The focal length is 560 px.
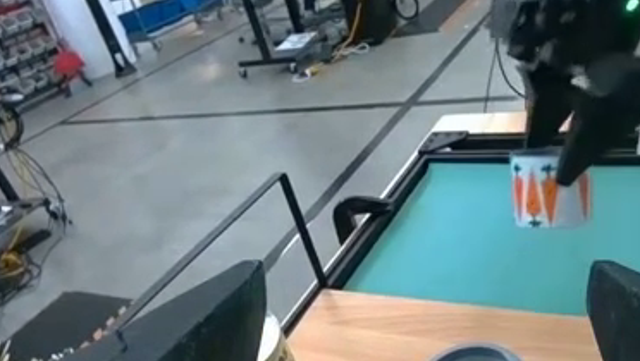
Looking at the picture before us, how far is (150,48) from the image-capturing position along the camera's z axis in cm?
628.3

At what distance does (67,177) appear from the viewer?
3.969 meters

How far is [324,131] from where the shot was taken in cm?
336.8

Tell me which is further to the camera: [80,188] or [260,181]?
[80,188]

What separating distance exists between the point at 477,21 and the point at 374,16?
88.3 centimetres

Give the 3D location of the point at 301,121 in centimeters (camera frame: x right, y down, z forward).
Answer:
(-10.6, -38.4, 365.4)

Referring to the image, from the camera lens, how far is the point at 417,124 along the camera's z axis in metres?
3.076

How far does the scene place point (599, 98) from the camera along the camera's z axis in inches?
13.67

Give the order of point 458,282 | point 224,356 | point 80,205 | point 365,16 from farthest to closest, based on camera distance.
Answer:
point 365,16 > point 80,205 > point 458,282 > point 224,356

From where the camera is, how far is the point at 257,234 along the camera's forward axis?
102.02 inches

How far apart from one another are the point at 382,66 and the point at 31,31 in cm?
346.6

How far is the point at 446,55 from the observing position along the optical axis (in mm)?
3908

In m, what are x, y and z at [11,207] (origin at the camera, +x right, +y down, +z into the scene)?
(-1.710, 0.150, 3.284)

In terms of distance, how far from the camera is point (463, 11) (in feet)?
15.811

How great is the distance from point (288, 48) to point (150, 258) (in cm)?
264.9

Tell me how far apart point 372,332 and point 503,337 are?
0.114 m

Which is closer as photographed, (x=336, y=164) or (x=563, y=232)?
(x=563, y=232)

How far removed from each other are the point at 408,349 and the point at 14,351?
236.1 centimetres

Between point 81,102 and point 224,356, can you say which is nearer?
point 224,356

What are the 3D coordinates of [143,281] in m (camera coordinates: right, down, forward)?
(-0.766, 0.443, 2.532)

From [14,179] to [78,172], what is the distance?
42.4 cm

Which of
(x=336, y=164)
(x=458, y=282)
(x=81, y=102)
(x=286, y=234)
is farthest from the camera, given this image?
(x=81, y=102)

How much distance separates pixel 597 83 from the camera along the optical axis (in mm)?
338
